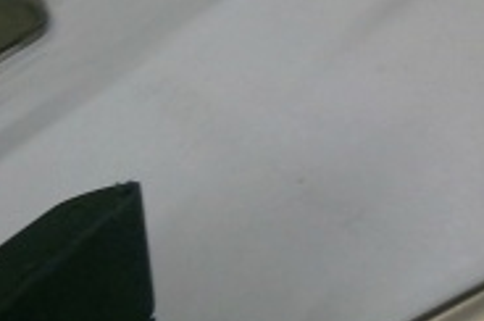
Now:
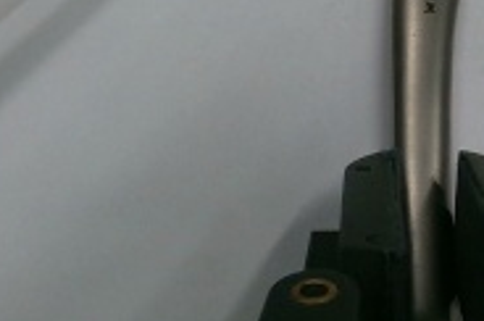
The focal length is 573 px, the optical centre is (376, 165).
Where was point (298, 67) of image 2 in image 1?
[184, 209]
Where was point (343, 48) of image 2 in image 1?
[226, 196]
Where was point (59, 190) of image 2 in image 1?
out of view
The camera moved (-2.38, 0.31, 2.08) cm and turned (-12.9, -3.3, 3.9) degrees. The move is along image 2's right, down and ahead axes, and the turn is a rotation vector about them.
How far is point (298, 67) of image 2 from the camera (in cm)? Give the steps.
Match in image 1: (184, 209)
Lens distortion: small
With the camera's turn undone = (184, 209) rotated by (12.9, 3.3, -3.9) degrees = (218, 91)
Parallax in x = 218 - 298 = -80 px
Pixels from centre = 218 - 376 = -158 px
Depth = (focal length · move right - pixels from centre · move ahead) / parallax = (573 · (-2.38) - (-158) · 2.08) / (-80) = (-1363.74 - (-328.64)) / (-80) = -1035.1 / (-80) = 12.9 cm
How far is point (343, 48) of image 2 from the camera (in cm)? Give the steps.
Match in image 1: (226, 196)
Lens distortion: small
With the camera's turn undone = (226, 196) rotated by (12.9, 3.3, -3.9) degrees = (257, 76)
Parallax in x = 257 - 343 = -86 px
Pixels from centre = 257 - 376 = -119 px
Depth = (focal length · move right - pixels from centre · move ahead) / parallax = (573 · (-2.38) - (-119) · 2.08) / (-86) = (-1363.74 - (-247.52)) / (-86) = -1116.22 / (-86) = 13.0 cm
